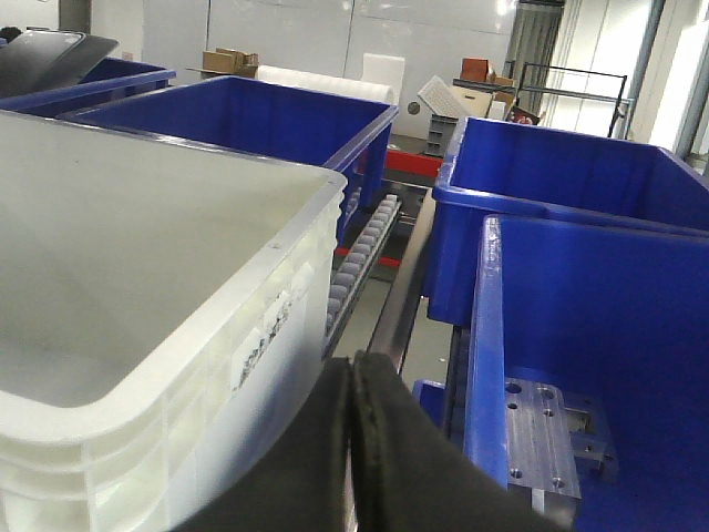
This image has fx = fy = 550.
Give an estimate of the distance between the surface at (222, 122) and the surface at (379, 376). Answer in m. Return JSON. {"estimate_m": 1.008}
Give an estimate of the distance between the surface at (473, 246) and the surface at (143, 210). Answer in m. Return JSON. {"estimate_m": 0.359}
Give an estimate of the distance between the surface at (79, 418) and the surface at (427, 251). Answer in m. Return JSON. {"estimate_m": 0.672}
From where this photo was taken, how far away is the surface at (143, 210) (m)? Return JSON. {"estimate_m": 0.452}
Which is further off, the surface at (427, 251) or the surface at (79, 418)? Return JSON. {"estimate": "surface at (427, 251)"}
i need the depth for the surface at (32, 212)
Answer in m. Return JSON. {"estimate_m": 0.476}
